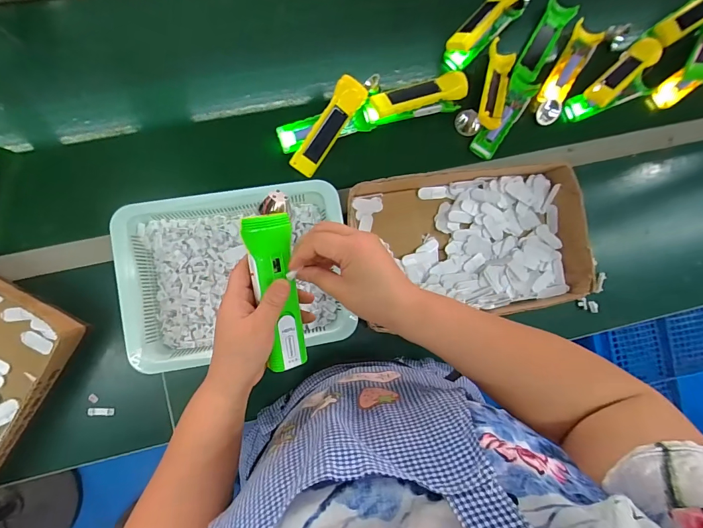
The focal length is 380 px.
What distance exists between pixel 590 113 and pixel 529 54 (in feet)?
0.535

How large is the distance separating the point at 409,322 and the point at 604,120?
0.684m

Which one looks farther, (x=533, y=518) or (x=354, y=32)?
(x=354, y=32)

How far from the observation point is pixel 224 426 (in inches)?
14.00

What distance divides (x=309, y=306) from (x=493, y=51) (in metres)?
0.562

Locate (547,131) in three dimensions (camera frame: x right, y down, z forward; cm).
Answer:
(37.0, -25.0, 71.2)

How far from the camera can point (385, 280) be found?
32.8 cm

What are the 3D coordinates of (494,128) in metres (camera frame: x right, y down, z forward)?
(0.253, -0.241, 0.668)

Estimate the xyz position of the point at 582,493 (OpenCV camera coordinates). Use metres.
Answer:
(0.142, 0.142, 0.233)

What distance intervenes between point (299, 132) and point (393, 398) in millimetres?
459

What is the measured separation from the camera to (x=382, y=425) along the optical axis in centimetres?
31.7

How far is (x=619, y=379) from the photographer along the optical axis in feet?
1.115

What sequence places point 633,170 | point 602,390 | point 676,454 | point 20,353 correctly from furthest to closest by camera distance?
point 633,170 → point 20,353 → point 602,390 → point 676,454

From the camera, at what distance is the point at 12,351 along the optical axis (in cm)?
57.4

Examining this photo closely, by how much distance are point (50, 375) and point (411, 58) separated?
77.4cm

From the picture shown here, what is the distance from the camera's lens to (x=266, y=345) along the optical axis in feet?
1.227

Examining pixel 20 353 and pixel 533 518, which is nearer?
pixel 533 518

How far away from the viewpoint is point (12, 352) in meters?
0.576

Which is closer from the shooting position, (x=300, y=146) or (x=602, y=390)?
(x=602, y=390)

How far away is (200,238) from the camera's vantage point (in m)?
0.577

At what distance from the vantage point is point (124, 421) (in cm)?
64.6

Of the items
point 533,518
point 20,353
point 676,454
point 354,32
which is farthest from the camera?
point 354,32

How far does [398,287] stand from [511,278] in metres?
0.397
